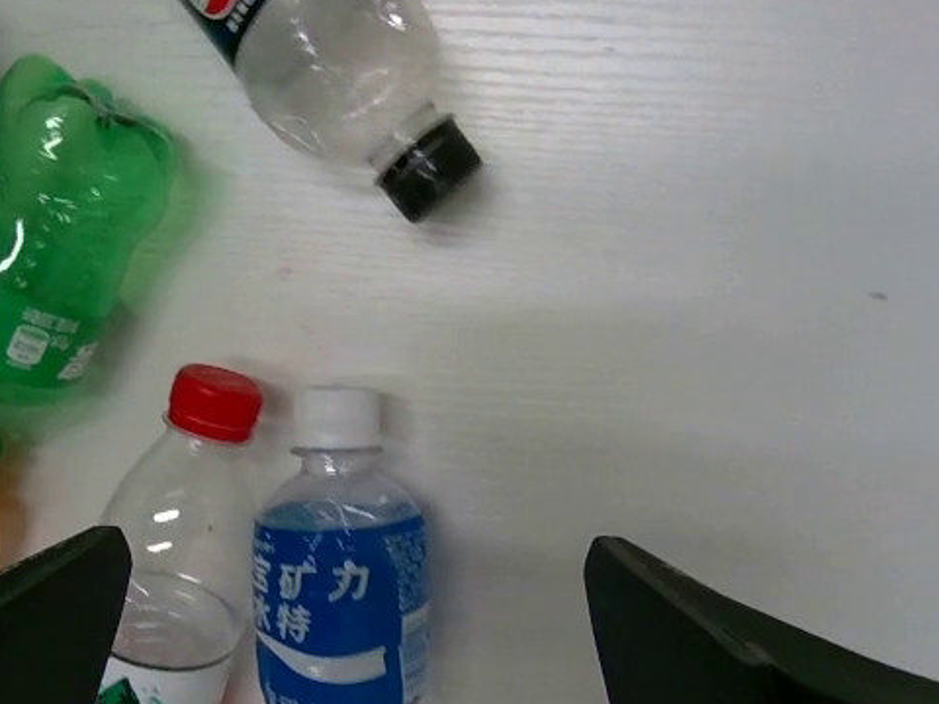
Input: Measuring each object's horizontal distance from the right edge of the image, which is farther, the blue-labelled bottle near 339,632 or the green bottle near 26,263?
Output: the green bottle
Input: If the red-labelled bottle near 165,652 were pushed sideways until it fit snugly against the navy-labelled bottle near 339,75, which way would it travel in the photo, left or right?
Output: right
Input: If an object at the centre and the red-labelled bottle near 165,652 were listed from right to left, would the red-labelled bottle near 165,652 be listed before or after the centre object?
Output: after
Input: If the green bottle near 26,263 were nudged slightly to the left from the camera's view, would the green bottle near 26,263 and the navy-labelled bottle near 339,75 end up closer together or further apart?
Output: further apart
